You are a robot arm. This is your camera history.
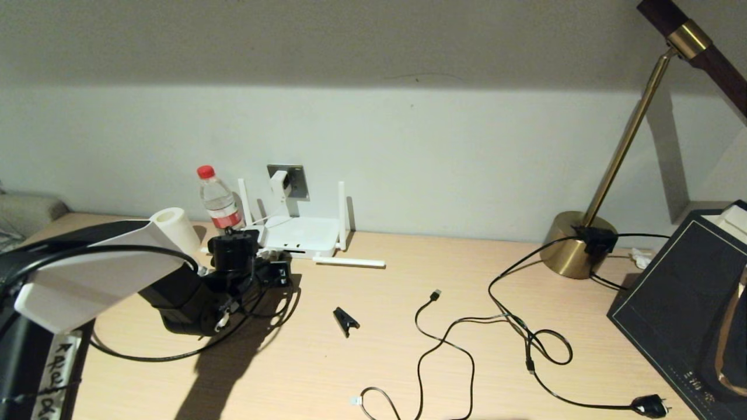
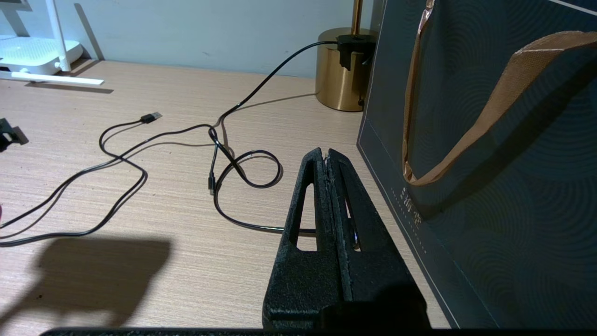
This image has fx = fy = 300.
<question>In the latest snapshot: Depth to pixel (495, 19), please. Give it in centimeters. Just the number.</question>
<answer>19.3</answer>
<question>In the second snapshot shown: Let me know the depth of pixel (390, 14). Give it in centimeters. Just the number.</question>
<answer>31.9</answer>
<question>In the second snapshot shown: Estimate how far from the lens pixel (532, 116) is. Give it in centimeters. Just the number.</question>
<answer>17.5</answer>
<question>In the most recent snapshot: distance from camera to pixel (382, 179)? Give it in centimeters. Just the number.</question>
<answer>39.9</answer>
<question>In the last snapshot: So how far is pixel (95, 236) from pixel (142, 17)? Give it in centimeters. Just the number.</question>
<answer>45.2</answer>
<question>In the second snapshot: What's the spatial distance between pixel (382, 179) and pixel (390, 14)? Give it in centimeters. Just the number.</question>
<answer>19.5</answer>
